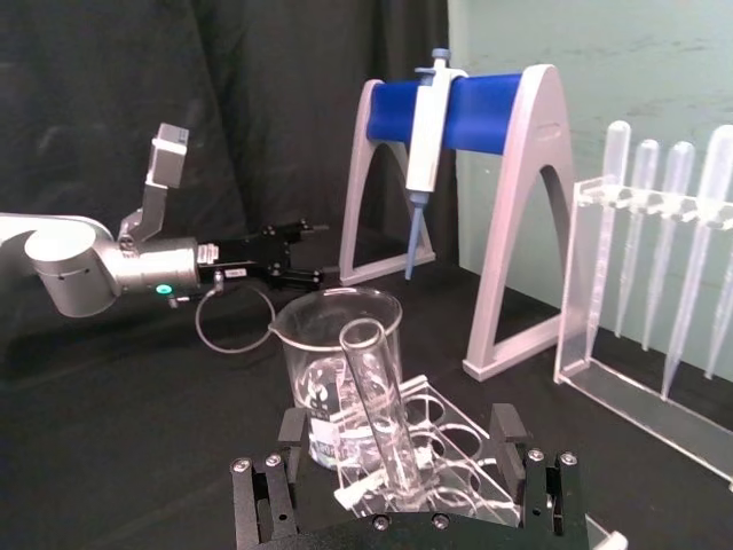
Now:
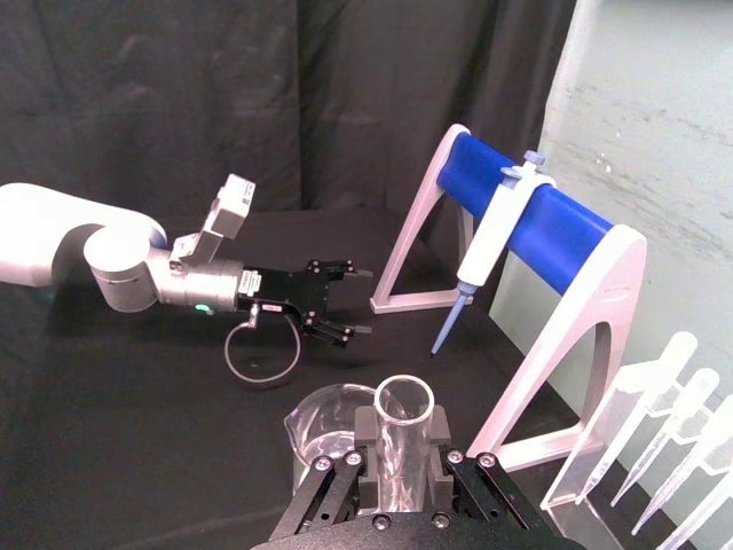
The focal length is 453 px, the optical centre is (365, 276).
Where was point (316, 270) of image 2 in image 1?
[272, 233]
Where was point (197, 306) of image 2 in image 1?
[158, 288]
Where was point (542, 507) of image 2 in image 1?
[557, 380]
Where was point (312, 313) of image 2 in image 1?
[277, 265]
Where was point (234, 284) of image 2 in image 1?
[191, 256]
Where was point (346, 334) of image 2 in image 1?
[316, 276]
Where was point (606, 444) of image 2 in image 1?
[590, 277]
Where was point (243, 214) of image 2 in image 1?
[182, 154]
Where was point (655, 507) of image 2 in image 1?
[652, 307]
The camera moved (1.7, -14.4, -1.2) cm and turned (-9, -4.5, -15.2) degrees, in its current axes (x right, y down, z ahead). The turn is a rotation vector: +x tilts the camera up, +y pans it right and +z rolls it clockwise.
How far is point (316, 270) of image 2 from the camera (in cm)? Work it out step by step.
Same point in image 1: (272, 233)
Lens distortion: small
Corrected for the turn = (272, 233) rotated by (9, 4.5, 15.2) degrees = (330, 142)
Parallax in y = 142 − 270 = -128 px
Pixels from centre = 142 − 276 = -134 px
Depth = (focal length × move down − pixels from centre × move ahead) / parallax = (453 × (-14.4) − (-134) × (-1.2)) / (-128) = (-6523.2 − 160.8) / (-128) = -6684 / (-128) = 52.2 cm
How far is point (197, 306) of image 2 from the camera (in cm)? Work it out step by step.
Same point in image 1: (158, 288)
Lens distortion: small
Corrected for the turn = (158, 288) rotated by (9, 4.5, 15.2) degrees = (209, 168)
Parallax in y = 168 − 306 = -138 px
Pixels from centre = 168 − 276 = -108 px
Depth = (focal length × move down − pixels from centre × move ahead) / parallax = (453 × (-14.4) − (-108) × (-1.2)) / (-138) = (-6523.2 − 129.6) / (-138) = -6652.8 / (-138) = 48.2 cm
